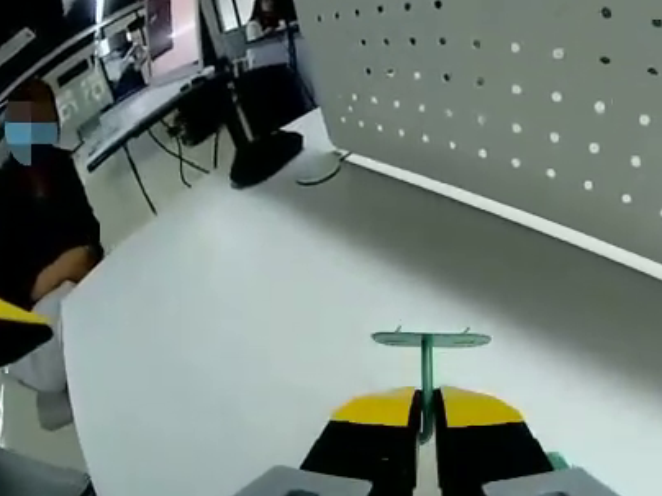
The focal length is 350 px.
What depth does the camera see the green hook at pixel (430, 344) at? around 4.9 inches
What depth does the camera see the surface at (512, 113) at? around 6.9 inches
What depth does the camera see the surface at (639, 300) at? around 5.7 inches
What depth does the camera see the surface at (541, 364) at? around 5.9 inches
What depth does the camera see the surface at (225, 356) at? around 8.8 inches
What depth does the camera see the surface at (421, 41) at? around 7.7 inches
